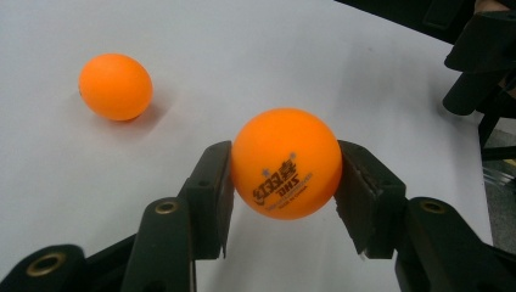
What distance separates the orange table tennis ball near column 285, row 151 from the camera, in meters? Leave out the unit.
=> 0.07
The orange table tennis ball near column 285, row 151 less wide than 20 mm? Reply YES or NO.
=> NO
